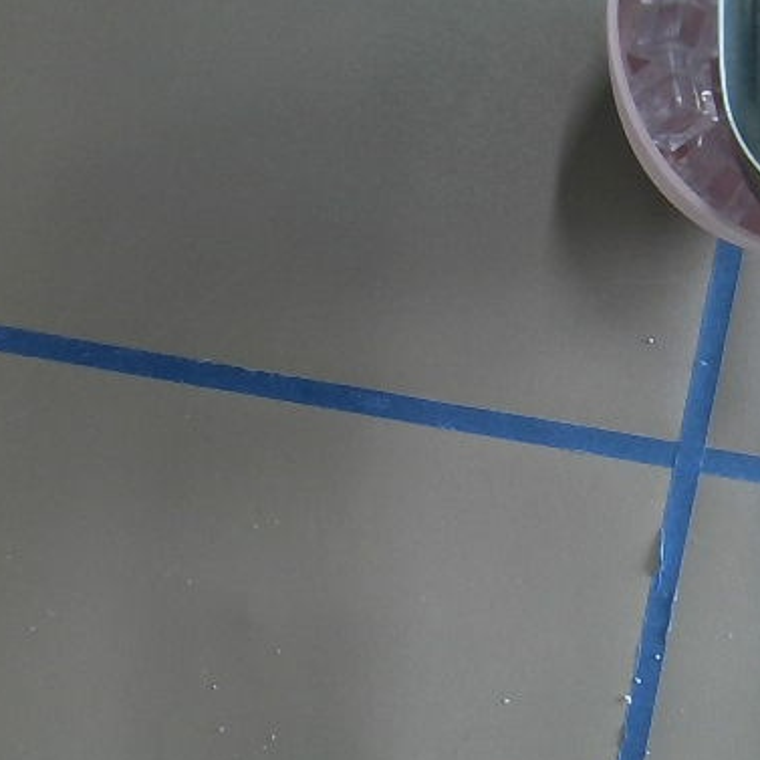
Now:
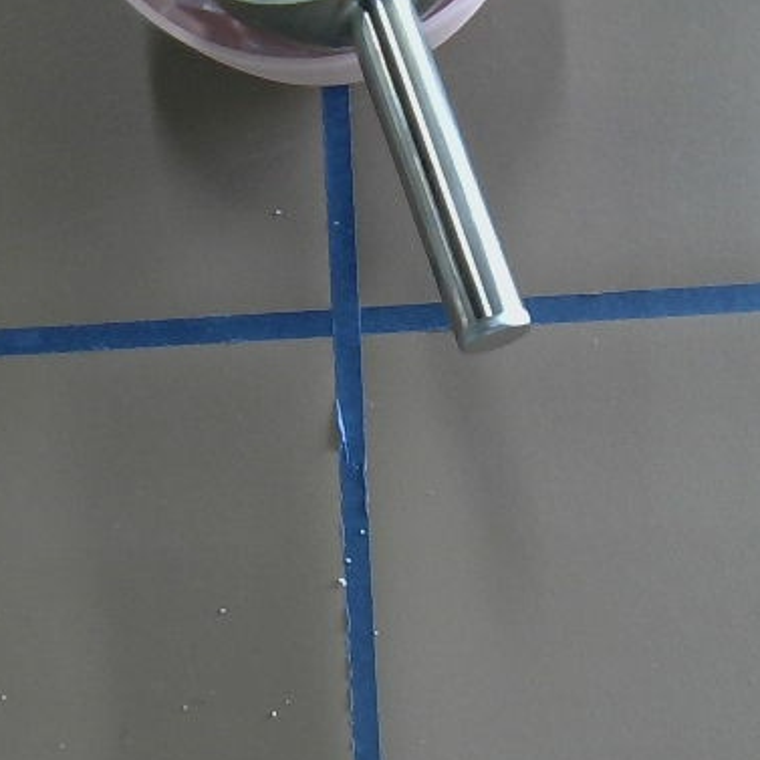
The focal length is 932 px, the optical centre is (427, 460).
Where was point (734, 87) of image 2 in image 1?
out of view
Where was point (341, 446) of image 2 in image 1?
[656, 572]
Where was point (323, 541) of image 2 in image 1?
[618, 657]
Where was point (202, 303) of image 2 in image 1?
[555, 407]
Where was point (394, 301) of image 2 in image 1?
[739, 448]
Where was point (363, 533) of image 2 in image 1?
[658, 658]
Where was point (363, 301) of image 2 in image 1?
[710, 441]
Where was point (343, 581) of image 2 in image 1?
[628, 698]
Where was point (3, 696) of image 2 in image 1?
[272, 735]
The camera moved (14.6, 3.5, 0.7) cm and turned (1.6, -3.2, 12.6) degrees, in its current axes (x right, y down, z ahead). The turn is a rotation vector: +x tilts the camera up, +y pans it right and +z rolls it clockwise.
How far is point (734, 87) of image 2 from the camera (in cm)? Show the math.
Match in image 1: out of view, so can't triangulate
Depth by eye ≈ 32.8 cm
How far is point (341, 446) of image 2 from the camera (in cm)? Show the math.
Match in image 1: (656, 572)
Lens distortion: small
Without the rotation = (656, 572) rotated by (-1.6, 3.2, -12.6) degrees = (735, 541)
Parallax in x = 735 − 341 = 394 px
Pixels from centre = 735 − 427 = 308 px
Depth = (focal length × move right − pixels from centre × move ahead) ÷ parallax = (932 × 14.6 − 308 × 0.7) ÷ 394 = (13607.2 − 215.6) ÷ 394 = 13391.6 ÷ 394 = 34.0 cm
